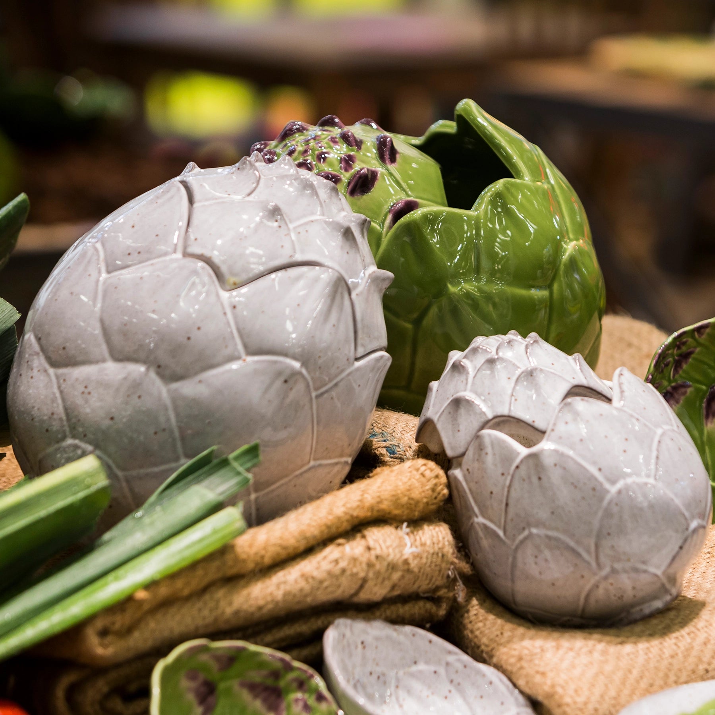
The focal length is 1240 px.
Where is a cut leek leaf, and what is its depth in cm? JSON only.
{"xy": [192, 475], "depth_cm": 57.0}
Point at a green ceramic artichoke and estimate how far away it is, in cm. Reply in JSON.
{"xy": [460, 236], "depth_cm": 71.2}
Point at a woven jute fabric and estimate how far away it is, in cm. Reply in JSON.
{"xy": [286, 574], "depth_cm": 57.5}
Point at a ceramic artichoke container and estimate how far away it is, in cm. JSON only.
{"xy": [208, 337], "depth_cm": 57.8}
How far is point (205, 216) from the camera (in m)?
0.607
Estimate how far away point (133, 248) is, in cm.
60.1
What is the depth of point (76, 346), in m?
0.586
